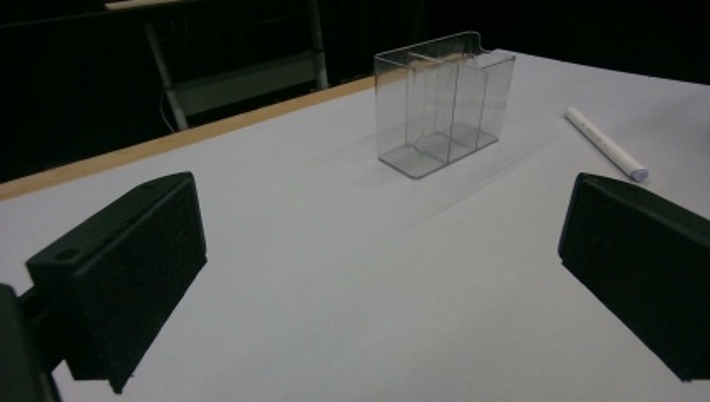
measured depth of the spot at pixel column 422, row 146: 0.33 m
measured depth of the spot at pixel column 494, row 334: 0.21 m
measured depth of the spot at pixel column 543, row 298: 0.22 m
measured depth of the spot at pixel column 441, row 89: 0.30 m
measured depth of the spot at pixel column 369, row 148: 0.41 m
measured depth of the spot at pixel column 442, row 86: 0.30 m
